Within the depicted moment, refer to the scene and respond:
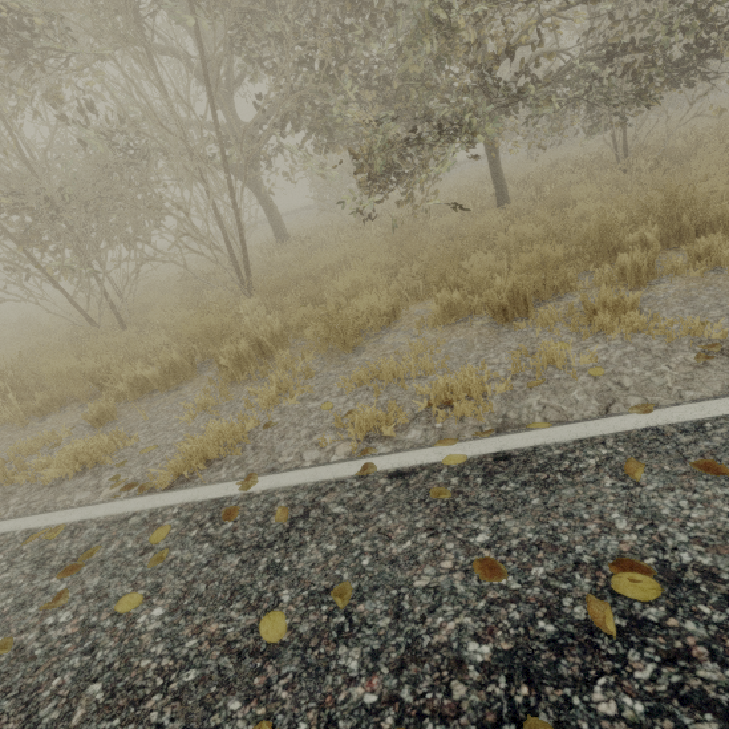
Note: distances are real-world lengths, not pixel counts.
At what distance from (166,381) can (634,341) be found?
16.8ft

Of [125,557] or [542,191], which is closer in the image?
[125,557]

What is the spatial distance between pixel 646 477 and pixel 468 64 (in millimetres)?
6232

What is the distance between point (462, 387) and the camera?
333 centimetres

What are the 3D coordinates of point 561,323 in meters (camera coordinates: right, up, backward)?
(1.88, 0.39, -4.00)

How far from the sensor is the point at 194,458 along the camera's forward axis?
3.44 m

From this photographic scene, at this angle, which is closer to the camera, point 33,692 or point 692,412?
point 33,692

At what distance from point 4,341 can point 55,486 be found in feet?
35.9

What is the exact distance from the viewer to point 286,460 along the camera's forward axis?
3.17m

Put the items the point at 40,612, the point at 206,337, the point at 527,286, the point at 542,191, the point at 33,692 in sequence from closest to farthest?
1. the point at 33,692
2. the point at 40,612
3. the point at 527,286
4. the point at 206,337
5. the point at 542,191

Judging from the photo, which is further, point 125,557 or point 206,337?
point 206,337

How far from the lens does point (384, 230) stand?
1051 centimetres

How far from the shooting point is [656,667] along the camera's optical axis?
1216mm

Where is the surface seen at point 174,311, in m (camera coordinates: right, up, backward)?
(-3.65, 1.01, -8.39)

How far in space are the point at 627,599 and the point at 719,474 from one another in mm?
790

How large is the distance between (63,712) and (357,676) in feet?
3.90

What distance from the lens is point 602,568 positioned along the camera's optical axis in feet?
5.07

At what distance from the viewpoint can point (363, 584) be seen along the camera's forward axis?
1.79 metres

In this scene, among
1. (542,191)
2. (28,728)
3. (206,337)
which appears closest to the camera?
(28,728)

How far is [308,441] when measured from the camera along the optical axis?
3348 millimetres

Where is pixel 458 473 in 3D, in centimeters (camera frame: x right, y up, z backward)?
(52, -60, -230)

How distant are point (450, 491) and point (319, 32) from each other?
8.04m

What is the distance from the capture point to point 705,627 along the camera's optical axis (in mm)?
1271
